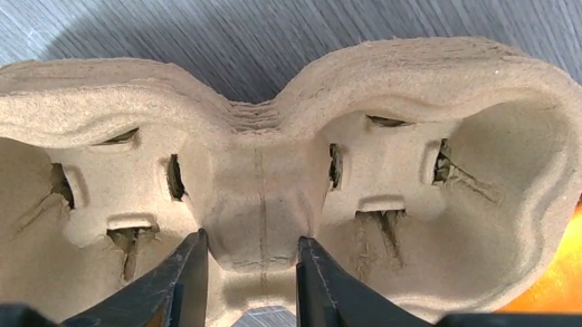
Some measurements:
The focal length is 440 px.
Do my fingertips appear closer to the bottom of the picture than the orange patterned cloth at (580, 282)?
No.
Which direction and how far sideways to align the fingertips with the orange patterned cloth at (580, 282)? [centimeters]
17.0 centimeters right.
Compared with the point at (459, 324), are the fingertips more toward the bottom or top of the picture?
Top.
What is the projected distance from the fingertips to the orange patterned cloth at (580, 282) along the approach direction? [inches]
Approx. 1.1 inches.
